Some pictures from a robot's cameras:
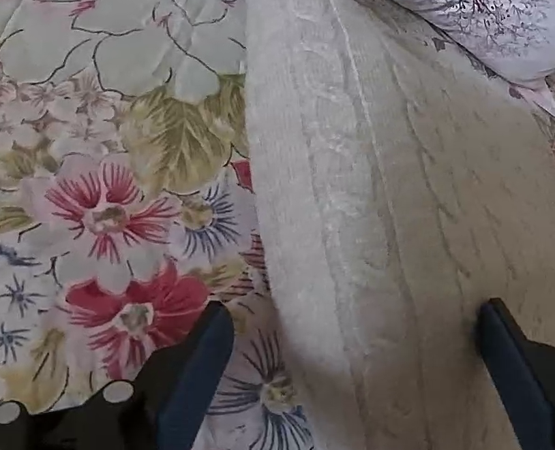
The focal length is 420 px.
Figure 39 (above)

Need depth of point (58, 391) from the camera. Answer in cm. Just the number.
9.3
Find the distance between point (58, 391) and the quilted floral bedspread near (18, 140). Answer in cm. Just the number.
7.2
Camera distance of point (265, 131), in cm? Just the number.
12.5
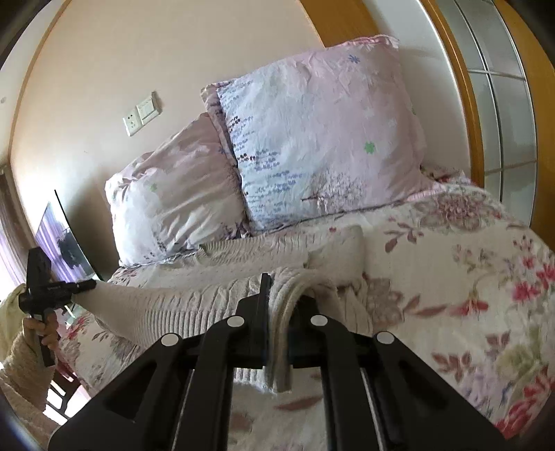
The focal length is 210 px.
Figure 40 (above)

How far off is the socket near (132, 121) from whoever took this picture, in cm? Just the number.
55.9
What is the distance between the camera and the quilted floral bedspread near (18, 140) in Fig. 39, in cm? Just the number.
10.8
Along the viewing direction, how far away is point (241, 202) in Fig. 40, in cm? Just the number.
52.7
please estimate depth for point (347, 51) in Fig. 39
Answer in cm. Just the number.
13.0
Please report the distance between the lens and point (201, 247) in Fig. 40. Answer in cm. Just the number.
51.6
